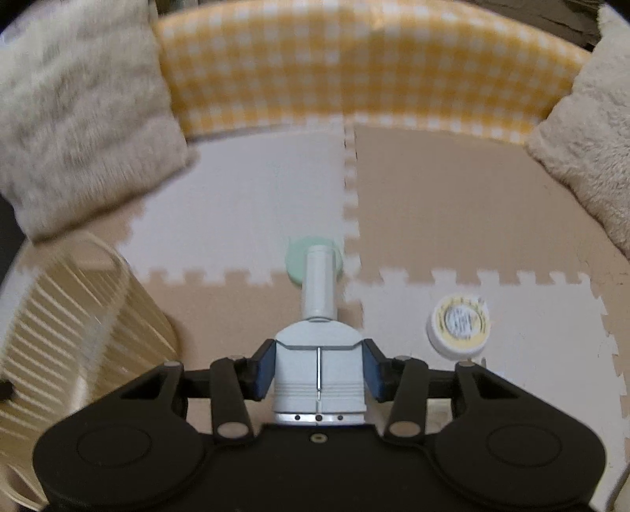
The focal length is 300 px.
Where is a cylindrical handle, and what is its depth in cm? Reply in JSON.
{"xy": [318, 305], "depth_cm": 14.2}
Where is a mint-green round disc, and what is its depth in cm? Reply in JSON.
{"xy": [294, 262], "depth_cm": 25.6}
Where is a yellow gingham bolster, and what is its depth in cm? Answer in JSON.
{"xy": [432, 64], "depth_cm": 30.7}
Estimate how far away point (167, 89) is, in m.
0.317
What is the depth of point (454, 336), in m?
0.200
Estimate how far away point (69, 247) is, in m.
0.319
